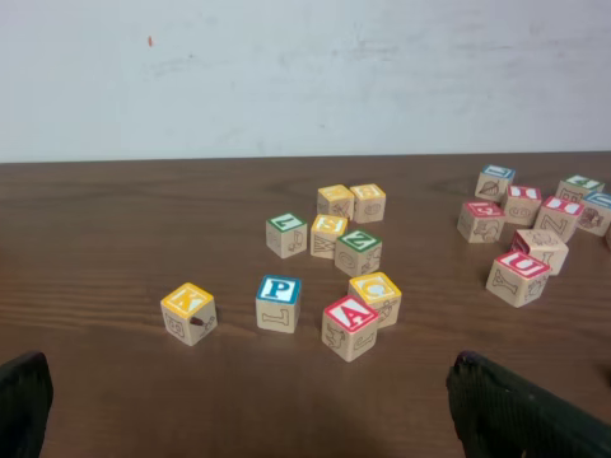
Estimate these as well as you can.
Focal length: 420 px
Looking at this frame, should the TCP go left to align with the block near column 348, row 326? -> Nope
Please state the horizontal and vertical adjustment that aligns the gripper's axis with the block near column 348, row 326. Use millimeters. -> Right 69 mm, down 111 mm
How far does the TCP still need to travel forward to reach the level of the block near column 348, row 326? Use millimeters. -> 153 mm
